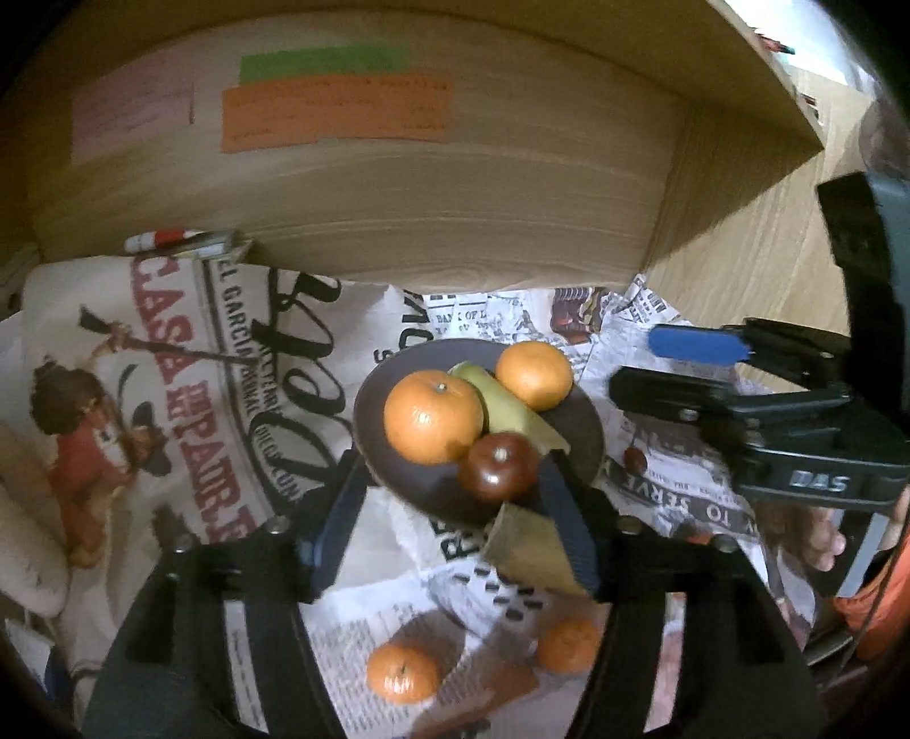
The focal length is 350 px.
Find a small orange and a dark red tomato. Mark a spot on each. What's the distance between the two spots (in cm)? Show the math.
Small orange: at (535, 370), depth ≈ 26.6 cm
Dark red tomato: at (497, 470), depth ≈ 19.4 cm
Difference across the image ≈ 6.8 cm
Depth difference = 26.6 − 19.4 = 7.2 cm
Total distance = √(difference across the image² + depth difference²) = √(6.8² + 7.2²) = 9.9 cm
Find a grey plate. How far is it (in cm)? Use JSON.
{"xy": [434, 491], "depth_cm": 21.6}
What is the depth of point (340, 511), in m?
0.09
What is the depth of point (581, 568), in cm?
7.3
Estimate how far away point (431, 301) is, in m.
0.37
